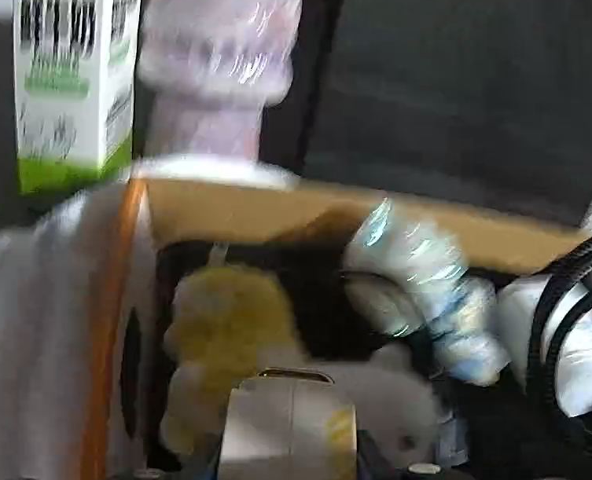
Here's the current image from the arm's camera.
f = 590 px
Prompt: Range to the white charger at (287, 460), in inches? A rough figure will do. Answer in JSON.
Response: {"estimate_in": 5}

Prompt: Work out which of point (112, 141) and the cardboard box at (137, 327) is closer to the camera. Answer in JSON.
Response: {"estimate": "cardboard box at (137, 327)"}

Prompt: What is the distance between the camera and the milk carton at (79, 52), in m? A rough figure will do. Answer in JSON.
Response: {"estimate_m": 0.36}

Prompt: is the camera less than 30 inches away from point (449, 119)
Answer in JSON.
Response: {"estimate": true}

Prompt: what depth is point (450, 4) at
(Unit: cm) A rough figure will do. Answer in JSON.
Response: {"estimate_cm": 40}

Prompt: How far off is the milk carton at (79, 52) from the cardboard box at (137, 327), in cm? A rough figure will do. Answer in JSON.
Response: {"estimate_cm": 21}

